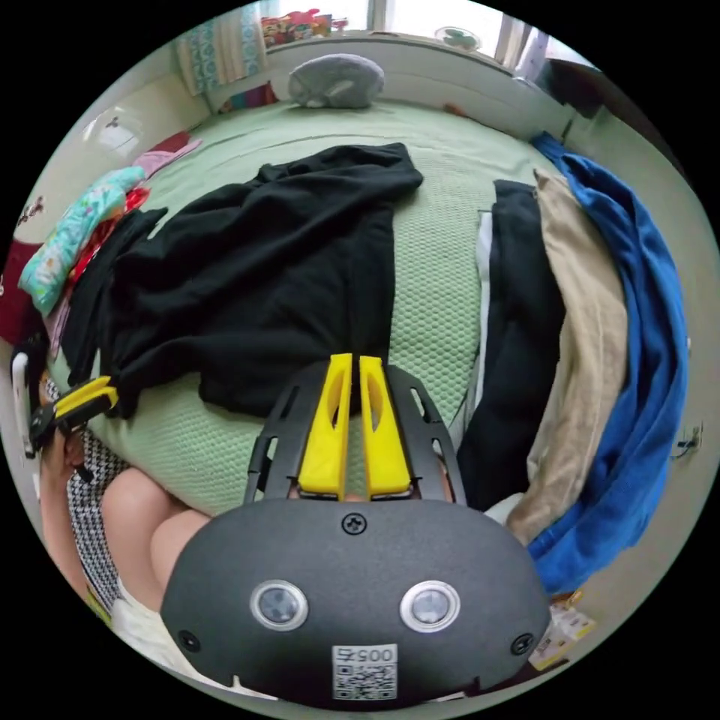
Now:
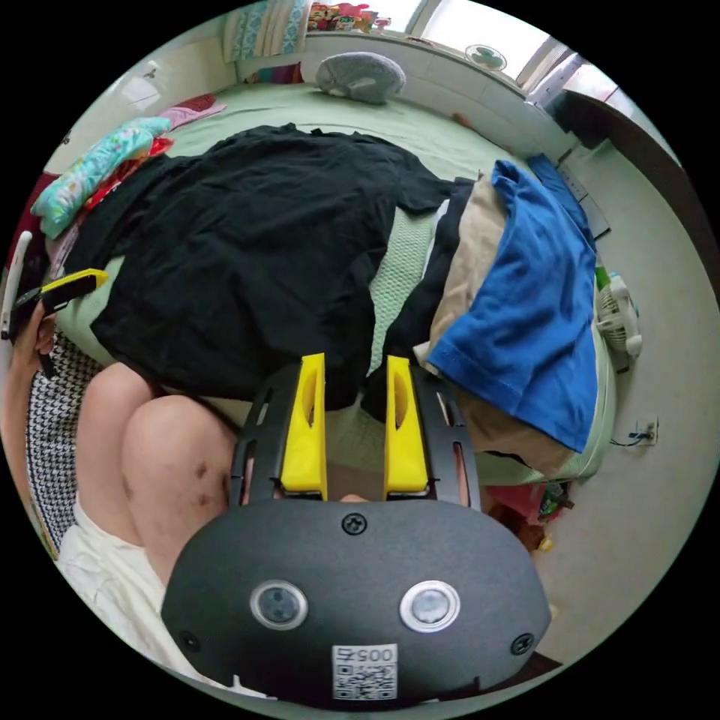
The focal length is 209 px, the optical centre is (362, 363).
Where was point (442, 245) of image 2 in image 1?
[508, 305]
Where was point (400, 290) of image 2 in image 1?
[448, 381]
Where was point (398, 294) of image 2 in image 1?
[447, 388]
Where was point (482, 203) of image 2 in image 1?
[572, 237]
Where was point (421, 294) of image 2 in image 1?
[491, 422]
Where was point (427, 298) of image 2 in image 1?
[502, 432]
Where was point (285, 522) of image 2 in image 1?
on the gripper
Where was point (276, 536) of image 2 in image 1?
on the gripper
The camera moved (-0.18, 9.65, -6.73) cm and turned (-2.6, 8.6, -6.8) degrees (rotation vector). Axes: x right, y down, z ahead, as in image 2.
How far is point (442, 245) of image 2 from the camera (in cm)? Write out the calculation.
Match in image 1: (508, 305)
Lens distortion: too large to triangulate
Depth by eye ~ 20.3 cm
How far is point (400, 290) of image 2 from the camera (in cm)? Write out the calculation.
Match in image 1: (448, 381)
Lens distortion: small
With the camera's turn undone = (448, 381) rotated by (2.6, -8.6, 6.8) degrees = (411, 379)
Parallax in y = 379 - 290 = 89 px
Pixels from centre = 379 - 363 = 16 px
Depth = (focal length * move down - pixels from centre * move ahead) / parallax = (209 * 9.65 - 16 * (-6.73)) / 89 = (2016.85 - (-107.68)) / 89 = 2124.53 / 89 = 23.9 cm
